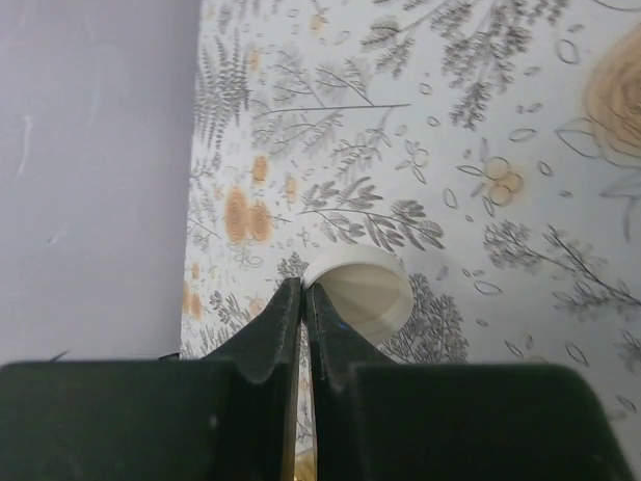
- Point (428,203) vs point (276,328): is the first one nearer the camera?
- no
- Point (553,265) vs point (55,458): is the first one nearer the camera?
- no
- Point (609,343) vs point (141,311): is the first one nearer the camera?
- yes
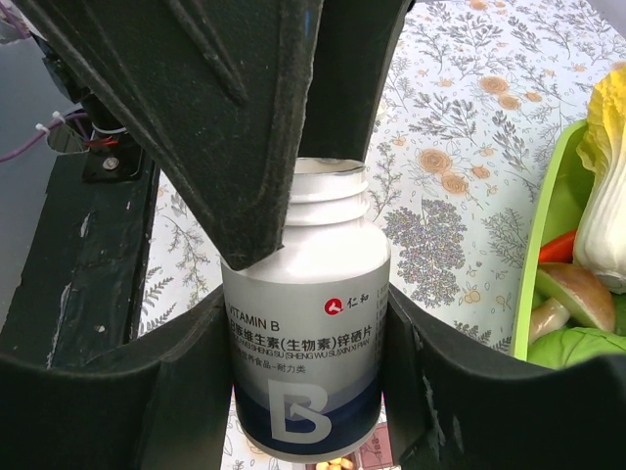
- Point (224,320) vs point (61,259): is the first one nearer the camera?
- yes
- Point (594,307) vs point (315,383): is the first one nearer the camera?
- no
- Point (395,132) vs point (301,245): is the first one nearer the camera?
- no
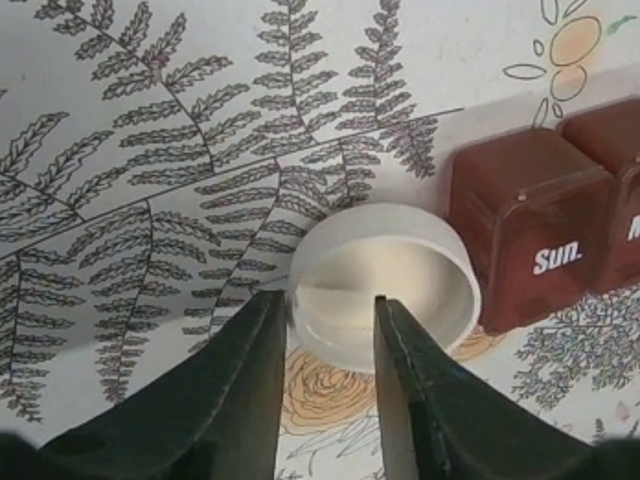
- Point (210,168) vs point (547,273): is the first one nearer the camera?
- yes
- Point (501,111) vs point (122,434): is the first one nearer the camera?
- no
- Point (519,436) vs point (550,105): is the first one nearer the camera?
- yes
